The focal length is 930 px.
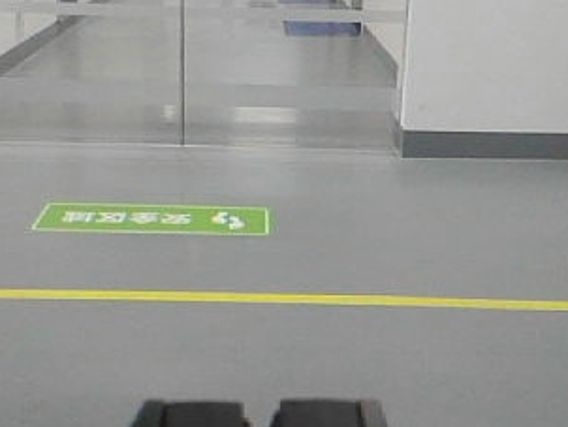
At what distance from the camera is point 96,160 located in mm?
3591

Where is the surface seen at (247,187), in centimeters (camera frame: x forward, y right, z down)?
(332.4, -13.1, -9.4)

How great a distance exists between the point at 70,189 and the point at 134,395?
4.830ft

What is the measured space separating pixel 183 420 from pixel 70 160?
3.570m

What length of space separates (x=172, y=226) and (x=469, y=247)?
924 millimetres

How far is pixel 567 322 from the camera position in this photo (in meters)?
2.358

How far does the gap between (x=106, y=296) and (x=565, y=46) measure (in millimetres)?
2246

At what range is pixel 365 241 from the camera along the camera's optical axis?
2.842 meters

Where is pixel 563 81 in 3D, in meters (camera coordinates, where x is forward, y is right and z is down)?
(3.760, 1.126, -0.531)

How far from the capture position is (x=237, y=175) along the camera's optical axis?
11.311ft

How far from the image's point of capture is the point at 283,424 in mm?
117

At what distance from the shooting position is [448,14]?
12.019 ft

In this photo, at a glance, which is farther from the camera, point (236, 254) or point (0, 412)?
point (236, 254)

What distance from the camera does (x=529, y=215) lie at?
3126 millimetres

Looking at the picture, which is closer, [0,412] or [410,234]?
[0,412]

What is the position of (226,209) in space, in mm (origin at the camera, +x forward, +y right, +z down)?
(3088, -192, -11)

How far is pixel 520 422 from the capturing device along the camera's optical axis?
1.903 meters

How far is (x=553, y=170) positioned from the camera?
365.9 cm

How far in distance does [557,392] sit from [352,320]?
0.525 m

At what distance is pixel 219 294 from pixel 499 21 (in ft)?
6.177
